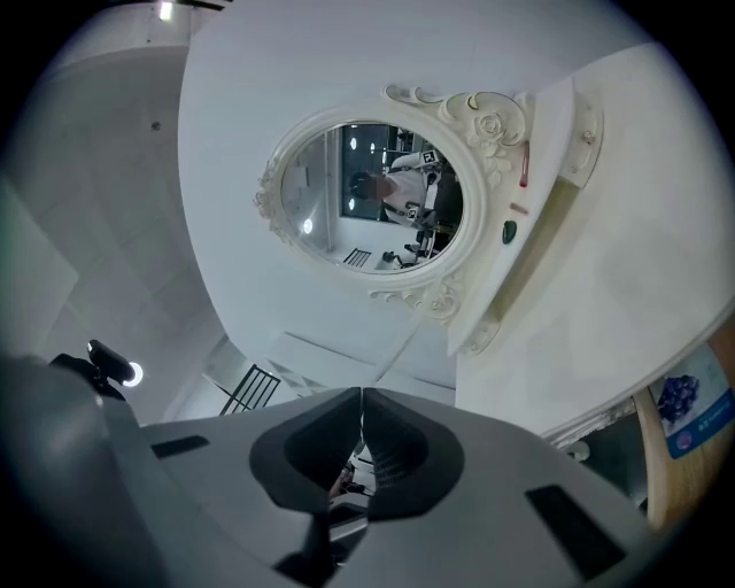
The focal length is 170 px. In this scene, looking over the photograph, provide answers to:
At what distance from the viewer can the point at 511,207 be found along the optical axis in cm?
29.4

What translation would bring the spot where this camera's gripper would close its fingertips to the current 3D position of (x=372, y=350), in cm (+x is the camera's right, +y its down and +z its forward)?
(5.9, 23.9, 94.1)

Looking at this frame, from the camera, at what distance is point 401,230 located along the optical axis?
49.5cm

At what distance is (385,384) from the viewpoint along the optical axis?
1081 millimetres

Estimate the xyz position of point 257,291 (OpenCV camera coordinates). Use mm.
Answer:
(-712, -84, 1053)

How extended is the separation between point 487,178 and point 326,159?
0.43 m

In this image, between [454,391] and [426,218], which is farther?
[454,391]

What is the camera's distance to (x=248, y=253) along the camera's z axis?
82.4cm

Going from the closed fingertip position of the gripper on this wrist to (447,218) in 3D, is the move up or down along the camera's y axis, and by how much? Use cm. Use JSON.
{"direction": "up", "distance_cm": 28.5}

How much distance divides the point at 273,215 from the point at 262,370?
12.560 feet

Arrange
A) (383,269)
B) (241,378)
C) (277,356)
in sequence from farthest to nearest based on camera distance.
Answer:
1. (241,378)
2. (277,356)
3. (383,269)

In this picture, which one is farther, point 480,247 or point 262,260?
point 262,260

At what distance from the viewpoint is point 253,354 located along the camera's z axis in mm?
2505

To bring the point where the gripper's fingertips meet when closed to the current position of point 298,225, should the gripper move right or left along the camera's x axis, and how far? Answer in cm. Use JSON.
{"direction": "left", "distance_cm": 23.7}

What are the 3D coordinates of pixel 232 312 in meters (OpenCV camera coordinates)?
(-1.387, 0.098, 1.570)

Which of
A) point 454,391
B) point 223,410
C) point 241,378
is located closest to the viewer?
point 454,391

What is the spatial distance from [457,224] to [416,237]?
0.12m

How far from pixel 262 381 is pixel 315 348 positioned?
3010mm

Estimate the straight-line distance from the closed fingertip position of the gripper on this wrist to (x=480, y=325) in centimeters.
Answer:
46.4

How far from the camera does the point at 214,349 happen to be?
341.0 cm

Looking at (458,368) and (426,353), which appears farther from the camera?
(426,353)

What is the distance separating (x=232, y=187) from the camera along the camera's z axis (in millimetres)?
541

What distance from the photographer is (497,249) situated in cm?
35.4

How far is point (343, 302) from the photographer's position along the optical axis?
2.718ft

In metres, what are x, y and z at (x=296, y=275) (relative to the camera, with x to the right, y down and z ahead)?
(-0.330, -0.140, 0.810)

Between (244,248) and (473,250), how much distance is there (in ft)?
3.42

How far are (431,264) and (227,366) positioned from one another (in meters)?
5.02
